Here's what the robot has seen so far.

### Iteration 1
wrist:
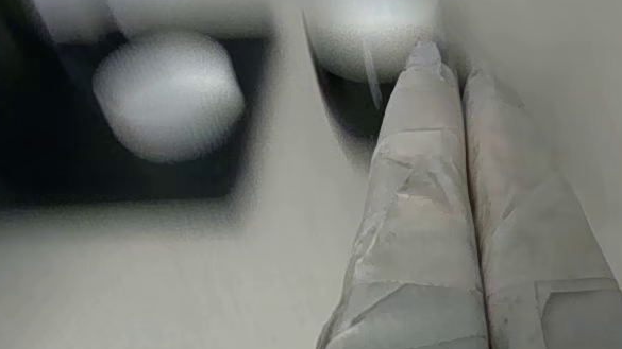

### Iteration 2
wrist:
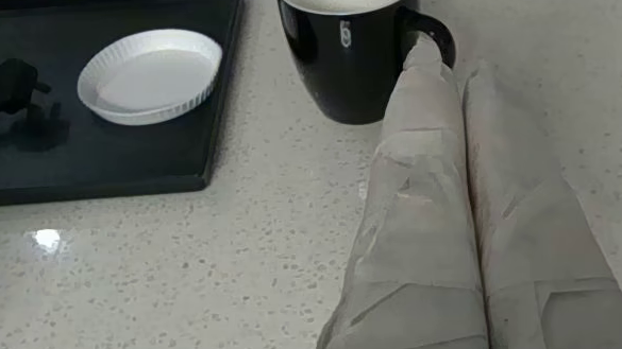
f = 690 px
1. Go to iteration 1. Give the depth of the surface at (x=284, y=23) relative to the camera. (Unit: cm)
Roughly 56 cm from the viewpoint.
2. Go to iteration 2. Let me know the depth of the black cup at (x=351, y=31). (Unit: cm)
Around 37 cm.
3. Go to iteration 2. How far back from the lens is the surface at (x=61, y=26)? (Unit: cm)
Around 53 cm.
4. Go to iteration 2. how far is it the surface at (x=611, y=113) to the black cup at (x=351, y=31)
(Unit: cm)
It comes to 17 cm.
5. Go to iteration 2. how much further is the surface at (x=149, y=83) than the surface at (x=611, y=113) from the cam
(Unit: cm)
I'd say 7 cm.
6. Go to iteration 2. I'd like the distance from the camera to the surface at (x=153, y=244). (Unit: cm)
About 37 cm from the camera.
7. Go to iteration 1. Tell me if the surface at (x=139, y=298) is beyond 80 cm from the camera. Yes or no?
no
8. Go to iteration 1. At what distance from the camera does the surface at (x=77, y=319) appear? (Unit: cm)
37 cm, roughly.
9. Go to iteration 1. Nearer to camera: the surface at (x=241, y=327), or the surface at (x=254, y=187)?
The surface at (x=241, y=327), by the look of it.
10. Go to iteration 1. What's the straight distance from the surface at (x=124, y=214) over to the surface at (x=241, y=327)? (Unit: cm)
Somewhere around 11 cm.
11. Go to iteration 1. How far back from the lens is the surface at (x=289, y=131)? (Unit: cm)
It's 46 cm away.
